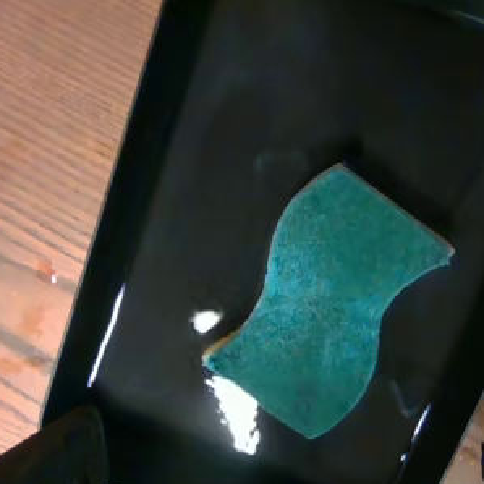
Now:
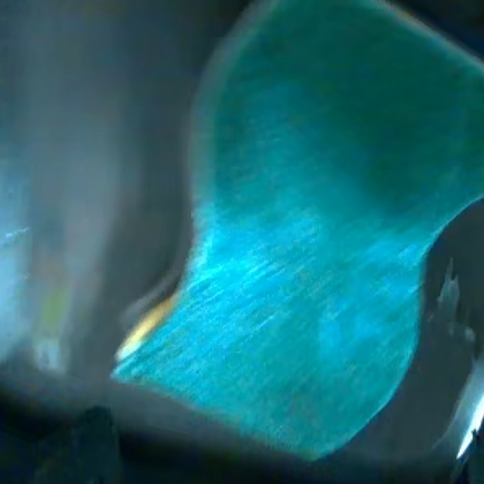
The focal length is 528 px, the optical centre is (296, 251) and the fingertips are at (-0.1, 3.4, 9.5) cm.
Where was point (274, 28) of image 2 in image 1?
[319, 191]
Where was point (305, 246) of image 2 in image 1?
[319, 299]
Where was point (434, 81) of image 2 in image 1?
[390, 223]
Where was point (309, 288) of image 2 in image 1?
[319, 324]
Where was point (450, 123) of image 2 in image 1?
[397, 243]
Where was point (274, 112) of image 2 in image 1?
[312, 228]
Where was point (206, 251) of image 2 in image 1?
[268, 297]
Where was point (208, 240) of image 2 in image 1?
[270, 291]
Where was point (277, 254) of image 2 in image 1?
[304, 302]
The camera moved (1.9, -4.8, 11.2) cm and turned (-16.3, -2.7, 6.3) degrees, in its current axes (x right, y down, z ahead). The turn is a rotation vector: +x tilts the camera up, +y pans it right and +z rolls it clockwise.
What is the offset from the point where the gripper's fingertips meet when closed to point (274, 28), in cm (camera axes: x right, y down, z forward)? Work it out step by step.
In image 1: (319, 191)
Lens distortion: small
Without the rotation = (319, 191) rotated by (16.3, 2.7, -6.3) degrees = (331, 25)
Shift in x = 331 − 274 = 57 px
Pixels from centre = 331 − 296 = 35 px
Depth = (focal length × move right − pixels from centre × move ahead) / shift = (528 × 1.9 − 35 × 11.2) / 57 = (1003.2 − 392) / 57 = 611.2 / 57 = 10.7 cm
Right of the camera = (x − centre x) × depth / focal length = (274 − 296) × 10.7 / 528 = -0.4 cm
Down from the camera = (y − centre y) × depth / focal length = (28 − 251) × 10.7 / 528 = -4.5 cm
From the fingertips = (right, down, depth) − fingertips = (-0.4, -4.5, 10.7) − (-0.1, 3.4, 9.5) = (-0.3, -7.9, 1.2) cm
Is that point where the fingertips would close? no
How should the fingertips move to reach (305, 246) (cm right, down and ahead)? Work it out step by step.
In image 1: (319, 299)
Lens distortion: small
Without the rotation = (319, 299) rotated by (16.3, 2.7, -6.3) degrees = (341, 143)
Shift in y = 143 − 246 = -103 px
Pixels from centre = 143 − 251 = -108 px
Depth = (focal length × move down − pixels from centre × move ahead) / shift = (528 × (-4.8) − (-108) × 11.2) / (-103) = (-2534.4 − (-1209.6)) / (-103) = -1324.8 / (-103) = 12.9 cm
Right of the camera = (x − centre x) × depth / focal length = (305 − 296) × 12.9 / 528 = 0.2 cm
Down from the camera = (y − centre y) × depth / focal length = (246 − 251) × 12.9 / 528 = -0.1 cm
From the fingertips = (right, down, depth) − fingertips = (0.2, -0.1, 12.9) − (-0.1, 3.4, 9.5) = (0.3, -3.5, 3.4) cm
Is that point where the fingertips would close? no
